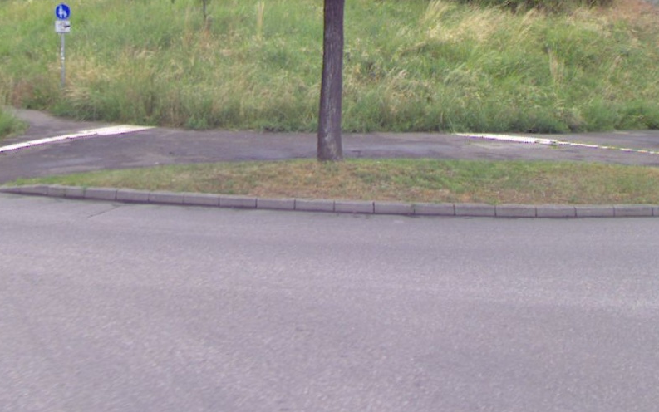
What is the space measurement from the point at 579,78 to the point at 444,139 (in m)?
9.15

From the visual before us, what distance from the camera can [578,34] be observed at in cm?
2669

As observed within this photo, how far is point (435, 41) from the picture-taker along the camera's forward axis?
938 inches

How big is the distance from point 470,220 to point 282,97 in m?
9.37

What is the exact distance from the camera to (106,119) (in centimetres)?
1924

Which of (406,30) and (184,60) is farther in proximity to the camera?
(406,30)

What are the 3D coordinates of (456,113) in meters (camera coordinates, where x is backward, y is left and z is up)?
(-19.31, -2.88, 2.06)

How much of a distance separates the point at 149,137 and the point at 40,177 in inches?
190

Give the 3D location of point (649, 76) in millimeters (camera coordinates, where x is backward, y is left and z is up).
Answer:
(-26898, -9942, 3959)

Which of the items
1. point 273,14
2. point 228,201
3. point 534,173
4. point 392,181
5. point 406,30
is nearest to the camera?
point 228,201

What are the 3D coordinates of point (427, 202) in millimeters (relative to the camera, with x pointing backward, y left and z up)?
(-10744, -1214, 59)

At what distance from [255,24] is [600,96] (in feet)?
36.7

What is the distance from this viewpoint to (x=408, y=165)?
12686 millimetres

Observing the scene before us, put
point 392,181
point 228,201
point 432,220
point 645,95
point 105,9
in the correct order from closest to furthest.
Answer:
point 432,220
point 228,201
point 392,181
point 645,95
point 105,9

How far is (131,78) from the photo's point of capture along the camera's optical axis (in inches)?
772

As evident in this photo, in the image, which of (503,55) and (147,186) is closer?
(147,186)

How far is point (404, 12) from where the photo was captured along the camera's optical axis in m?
29.5

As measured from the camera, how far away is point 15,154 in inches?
581

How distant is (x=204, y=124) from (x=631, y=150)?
862 centimetres

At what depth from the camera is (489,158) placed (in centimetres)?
1408

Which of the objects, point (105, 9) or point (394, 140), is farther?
point (105, 9)

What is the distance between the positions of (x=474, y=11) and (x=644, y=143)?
10.3 m

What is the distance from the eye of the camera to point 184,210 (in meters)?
10.3
